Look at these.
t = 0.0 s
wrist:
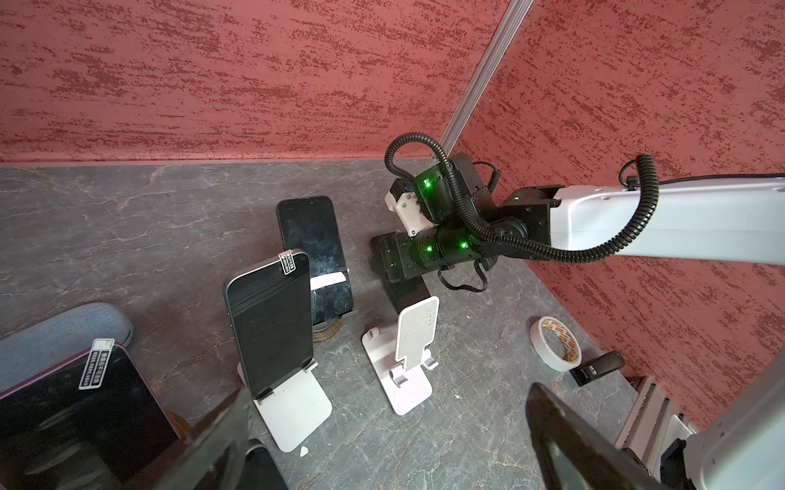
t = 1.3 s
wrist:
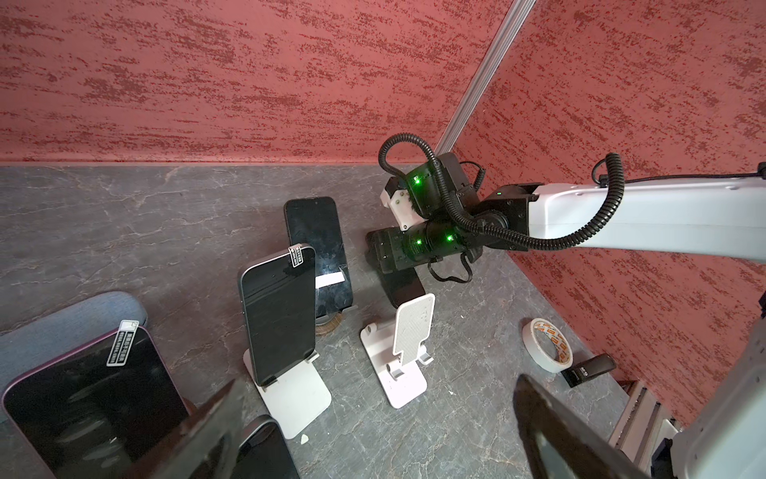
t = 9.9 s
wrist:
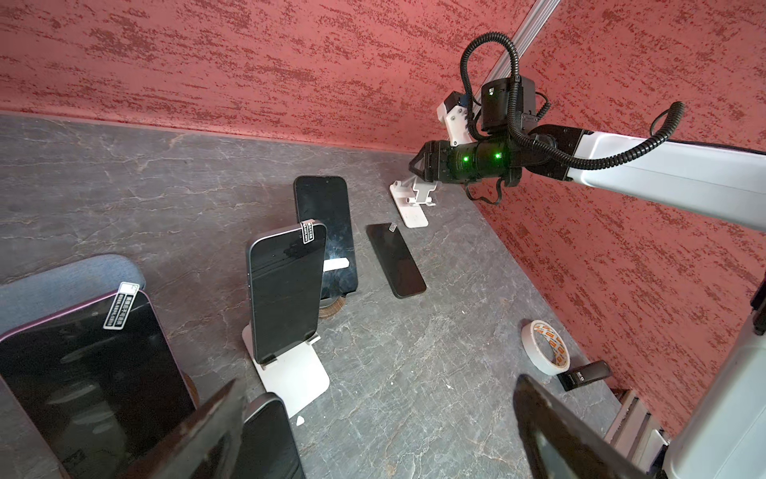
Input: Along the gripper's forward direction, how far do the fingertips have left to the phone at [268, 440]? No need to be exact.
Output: Approximately 31 millimetres.
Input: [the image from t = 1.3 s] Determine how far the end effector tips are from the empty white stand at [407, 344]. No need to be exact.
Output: Estimated at 273 millimetres.
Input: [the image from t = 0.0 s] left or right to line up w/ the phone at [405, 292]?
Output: Right, I think.
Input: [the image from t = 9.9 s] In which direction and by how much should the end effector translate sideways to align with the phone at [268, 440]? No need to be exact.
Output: It's 65 millimetres left.
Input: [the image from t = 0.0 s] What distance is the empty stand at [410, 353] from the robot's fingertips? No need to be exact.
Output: My estimate: 266 millimetres.
